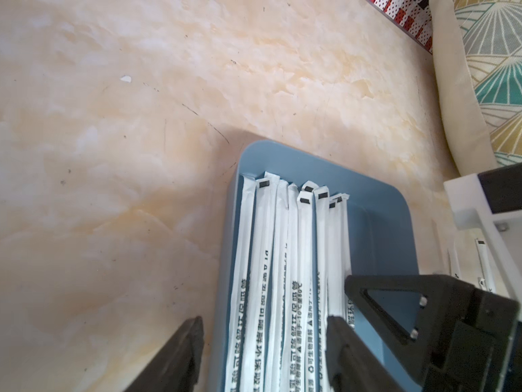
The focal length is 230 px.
> Is the storage box @ x=382, y=241 to the gripper's left or to its right? Answer in JSON.
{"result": "right"}
> Ignoring left-right and up-down, how far ahead of the fingers along the approach axis is the storage box @ x=382, y=241, in cm? Answer in JSON.
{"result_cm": 13.2}
